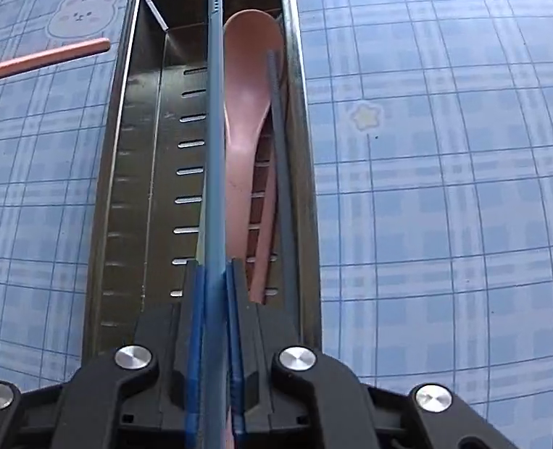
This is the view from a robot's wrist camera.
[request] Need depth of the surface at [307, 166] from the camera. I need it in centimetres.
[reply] 17.5 centimetres
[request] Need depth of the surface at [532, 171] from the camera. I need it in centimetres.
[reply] 19.7 centimetres
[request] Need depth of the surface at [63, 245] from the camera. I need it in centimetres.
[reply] 23.3 centimetres
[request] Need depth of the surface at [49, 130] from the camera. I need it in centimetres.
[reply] 26.0 centimetres
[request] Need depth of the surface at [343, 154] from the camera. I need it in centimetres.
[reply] 21.9 centimetres
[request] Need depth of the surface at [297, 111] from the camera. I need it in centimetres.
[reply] 18.3 centimetres
